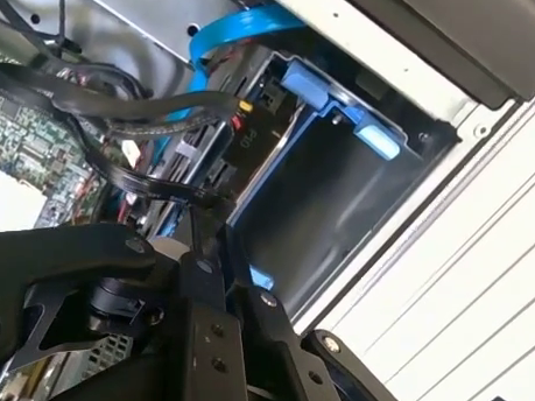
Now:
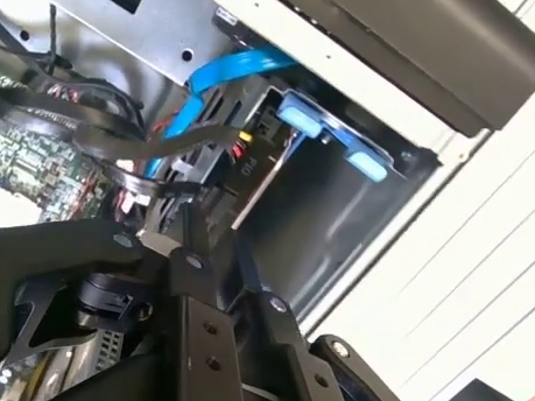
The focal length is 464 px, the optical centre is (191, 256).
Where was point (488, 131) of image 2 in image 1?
[515, 102]
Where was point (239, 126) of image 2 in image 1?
[240, 96]
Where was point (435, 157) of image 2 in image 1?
[454, 133]
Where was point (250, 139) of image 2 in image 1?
[250, 109]
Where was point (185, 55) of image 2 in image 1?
[191, 30]
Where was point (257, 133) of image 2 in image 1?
[258, 103]
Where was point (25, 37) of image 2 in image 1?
[35, 21]
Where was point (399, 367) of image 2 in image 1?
[416, 379]
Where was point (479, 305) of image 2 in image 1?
[504, 316]
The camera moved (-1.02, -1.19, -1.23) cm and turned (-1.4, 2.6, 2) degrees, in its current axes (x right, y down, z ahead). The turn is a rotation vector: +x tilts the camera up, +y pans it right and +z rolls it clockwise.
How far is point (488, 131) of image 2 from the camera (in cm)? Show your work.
Match in image 1: (515, 102)
Lens distortion: small
Corrected for the turn = (515, 102) rotated by (1.4, -2.6, -2) degrees = (482, 83)
Disparity in y = 83 − 131 = -48 px
Pixels from centre = 83 − 256 = -173 px
Depth = (focal length × move down − pixels from centre × move ahead) ÷ disparity = (464 × (-1.19) − (-173) × (-1.23)) ÷ (-48) = (-552.16 − 212.79) ÷ (-48) = -764.95 ÷ (-48) = 15.9 cm
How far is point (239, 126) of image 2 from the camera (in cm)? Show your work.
Match in image 1: (240, 96)
Lens distortion: small
Corrected for the turn = (240, 96) rotated by (1.4, -2.6, -2) degrees = (213, 83)
Disparity in y = 83 − 126 = -43 px
Pixels from centre = 83 − 256 = -173 px
Depth = (focal length × move down − pixels from centre × move ahead) ÷ disparity = (464 × (-1.19) − (-173) × (-1.23)) ÷ (-43) = (-552.16 − 212.79) ÷ (-43) = -764.95 ÷ (-43) = 17.8 cm
